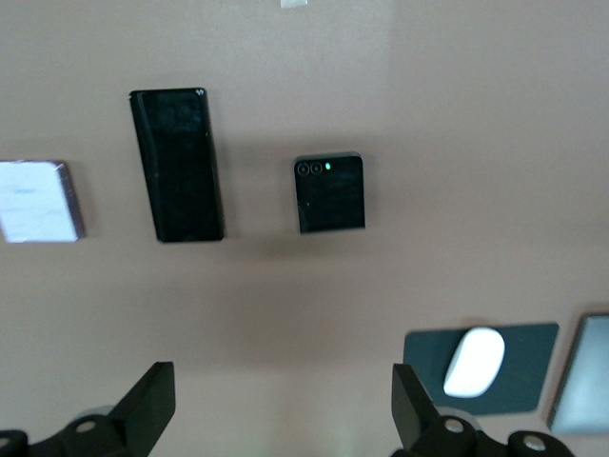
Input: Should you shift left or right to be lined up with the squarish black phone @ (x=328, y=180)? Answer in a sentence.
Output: Measured against the claw, the squarish black phone @ (x=328, y=180) lies right.
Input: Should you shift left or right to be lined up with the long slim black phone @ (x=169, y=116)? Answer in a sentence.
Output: Measured against the claw, the long slim black phone @ (x=169, y=116) lies left.
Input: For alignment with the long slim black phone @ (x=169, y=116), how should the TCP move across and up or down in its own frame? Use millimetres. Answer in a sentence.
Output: In the end effector's frame, pointing the fingers straight at the long slim black phone @ (x=169, y=116) calls for a shift of 123 mm to the left and 157 mm up.
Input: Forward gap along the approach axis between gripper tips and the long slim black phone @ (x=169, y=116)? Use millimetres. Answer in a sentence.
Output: The gripper's remaining advance to be level with the long slim black phone @ (x=169, y=116) is 204 mm.
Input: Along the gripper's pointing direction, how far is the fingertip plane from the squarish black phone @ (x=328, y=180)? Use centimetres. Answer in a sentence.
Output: The fingertips would draw even with the squarish black phone @ (x=328, y=180) after a forward move of 22.5 cm.
